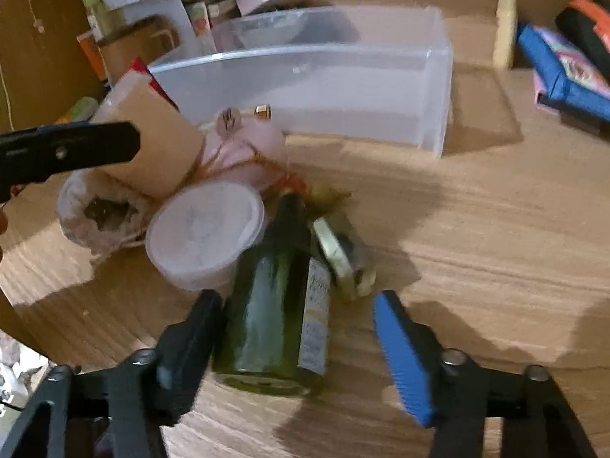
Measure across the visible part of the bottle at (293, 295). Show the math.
True size ~ 3.6 cm
Opposite edges: (233, 284), (329, 303)
Size in pixels = sqrt((329 - 233)**2 + (303 - 284)**2) = 98 px
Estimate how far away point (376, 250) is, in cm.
15.5
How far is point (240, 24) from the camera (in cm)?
31.7
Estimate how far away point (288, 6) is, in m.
0.36
